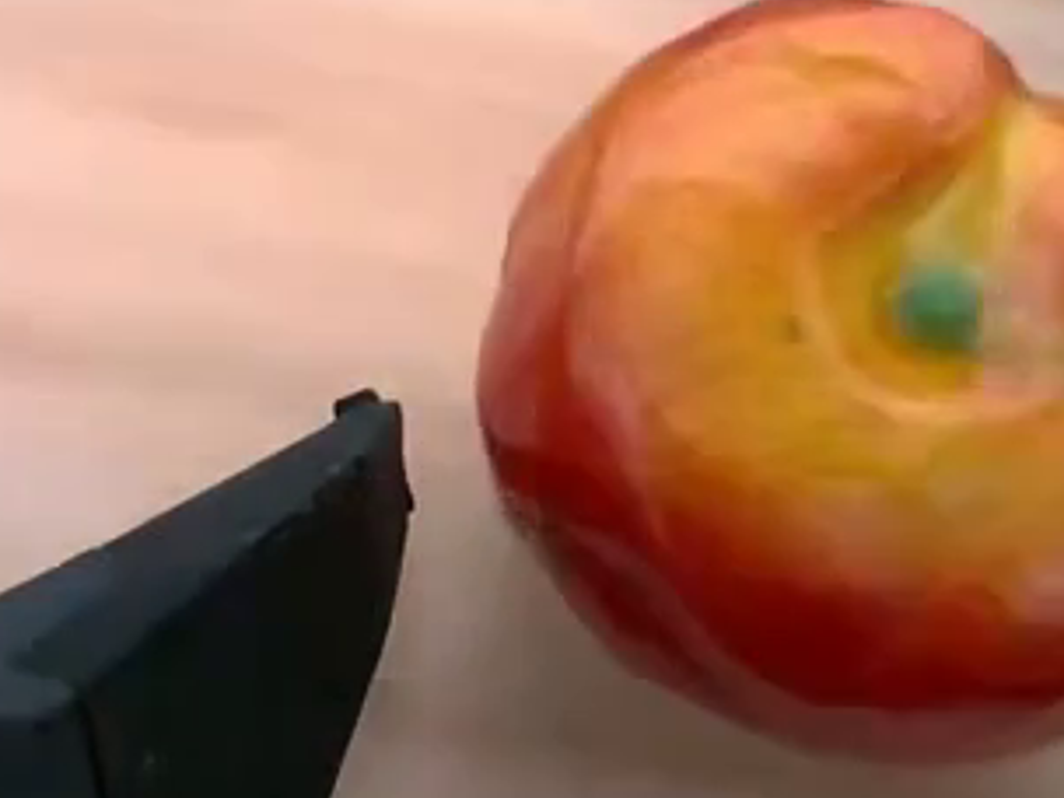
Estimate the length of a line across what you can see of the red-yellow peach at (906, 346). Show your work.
Real span ≈ 4.8 cm
Opposite edges: (697, 698), (1055, 97)
Span in pixels = sqrt((1055 - 697)^2 + (698 - 97)^2) = 700 px
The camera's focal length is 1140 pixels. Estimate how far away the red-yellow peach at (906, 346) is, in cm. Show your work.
Distance = focal length * real span / span in pixels = 1140 * 4.8 / 700 = 7.8 cm
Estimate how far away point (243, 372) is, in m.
0.115
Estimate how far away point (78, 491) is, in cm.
10.7
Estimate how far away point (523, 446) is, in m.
0.077
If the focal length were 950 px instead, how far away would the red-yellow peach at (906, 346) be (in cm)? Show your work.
Distance = focal length * real span / span in pixels = 950 * 4.8 / 700 = 6.5 cm
